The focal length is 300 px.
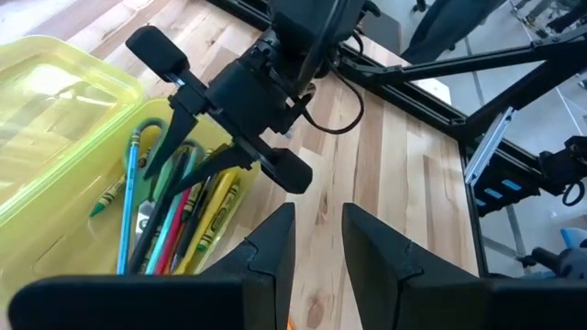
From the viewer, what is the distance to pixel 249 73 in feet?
0.755

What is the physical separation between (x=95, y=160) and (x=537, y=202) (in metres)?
3.038

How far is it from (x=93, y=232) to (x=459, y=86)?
10.461 feet

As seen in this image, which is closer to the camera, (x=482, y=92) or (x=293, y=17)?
(x=293, y=17)

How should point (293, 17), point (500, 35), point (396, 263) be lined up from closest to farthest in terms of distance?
point (396, 263), point (293, 17), point (500, 35)

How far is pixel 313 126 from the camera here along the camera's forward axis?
1.457 ft

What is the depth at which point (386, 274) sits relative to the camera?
0.221 feet

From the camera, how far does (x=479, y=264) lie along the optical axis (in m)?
0.446

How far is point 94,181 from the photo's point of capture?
27.8 cm

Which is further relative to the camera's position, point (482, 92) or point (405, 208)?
point (482, 92)

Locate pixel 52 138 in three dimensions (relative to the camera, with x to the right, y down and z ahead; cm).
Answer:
(-23.3, -2.7, 28.2)

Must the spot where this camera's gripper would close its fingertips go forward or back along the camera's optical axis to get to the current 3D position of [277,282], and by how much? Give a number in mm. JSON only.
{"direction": "back", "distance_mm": 46}

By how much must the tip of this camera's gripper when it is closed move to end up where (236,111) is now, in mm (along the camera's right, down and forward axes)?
(-57, -63, 124)

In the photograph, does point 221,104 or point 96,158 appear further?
point 96,158

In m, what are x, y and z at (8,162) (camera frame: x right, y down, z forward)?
(-0.251, -0.004, 0.257)

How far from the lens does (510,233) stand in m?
2.098

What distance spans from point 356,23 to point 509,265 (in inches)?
90.98

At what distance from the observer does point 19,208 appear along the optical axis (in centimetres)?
21.6

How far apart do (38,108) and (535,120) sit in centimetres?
354.1

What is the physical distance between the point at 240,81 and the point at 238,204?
14.1cm

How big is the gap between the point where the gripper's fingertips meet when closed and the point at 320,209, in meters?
0.269

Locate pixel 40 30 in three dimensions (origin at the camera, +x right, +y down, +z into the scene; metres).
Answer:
(-0.288, -0.155, 0.332)

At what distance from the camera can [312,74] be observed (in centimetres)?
22.8

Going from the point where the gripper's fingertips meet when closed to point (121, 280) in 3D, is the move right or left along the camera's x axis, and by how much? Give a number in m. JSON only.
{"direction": "left", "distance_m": 0.031}

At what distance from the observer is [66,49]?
0.327 metres

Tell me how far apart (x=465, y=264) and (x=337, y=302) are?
0.234 metres

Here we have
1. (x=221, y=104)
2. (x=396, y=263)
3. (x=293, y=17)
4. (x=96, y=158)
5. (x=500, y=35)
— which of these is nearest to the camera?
(x=396, y=263)
